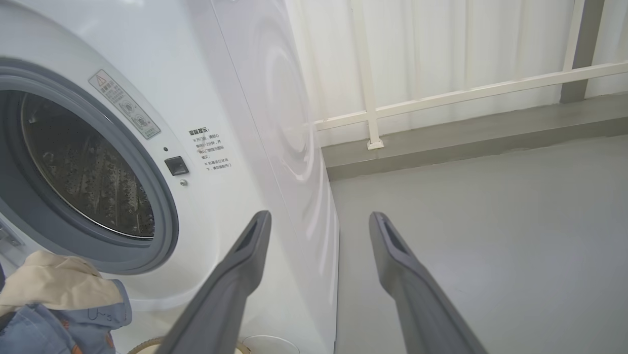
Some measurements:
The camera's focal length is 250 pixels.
> camera-to-spot at (x=443, y=186) minus camera-to-spot at (x=271, y=122) in centimeters?
50.7 cm
> If you stretched a string from the spot at (x=105, y=295) straight to the spot at (x=326, y=79), how long would it be in centimeters?
92.1 cm
> Q: distance between the spot at (x=372, y=131) and the spot at (x=214, y=176) in centimeters?
84.8 cm
> From this vantage point, how far off is the spot at (x=214, y=176) in centimeters?
26.1 cm
> How far does the spot at (x=326, y=79) lie from the point of view of this shot in centimeters?
97.9 cm
> What's the depth to the spot at (x=182, y=278) in centimeters?
39.0 cm
> camera to the spot at (x=105, y=295) distance pls
Use centimeters.
29.3 cm
> distance from the spot at (x=271, y=122) to the spot at (x=443, y=186) in centimeters?
71.7 cm
